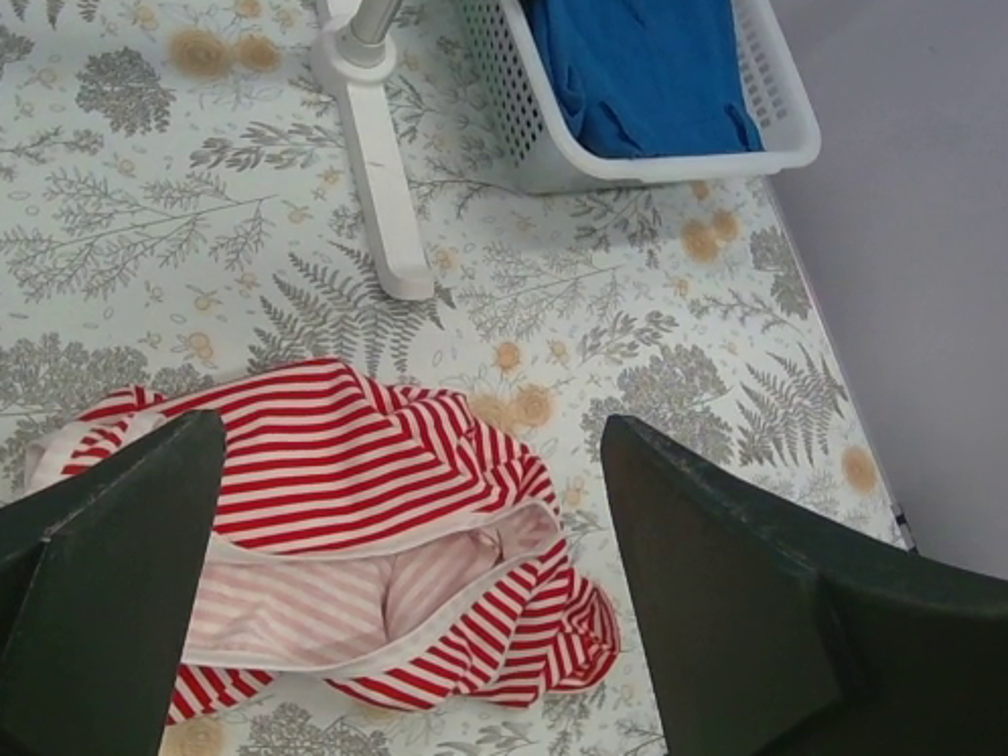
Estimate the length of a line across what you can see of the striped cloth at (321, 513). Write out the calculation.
Real span ≈ 16.6 cm
Endpoints: (315, 362), (328, 682)
Span in the image = sqrt((328 - 315)^2 + (682 - 362)^2) = 320 px
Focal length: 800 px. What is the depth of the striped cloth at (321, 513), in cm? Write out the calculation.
Distance from the camera = focal length * real span / span in the image = 800 * 16.6 / 320 = 41.5 cm
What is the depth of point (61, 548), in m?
0.084
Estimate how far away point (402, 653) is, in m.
0.383
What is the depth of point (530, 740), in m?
0.479
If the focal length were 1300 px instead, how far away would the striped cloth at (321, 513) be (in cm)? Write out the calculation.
Distance from the camera = focal length * real span / span in the image = 1300 * 16.6 / 320 = 67.4 cm
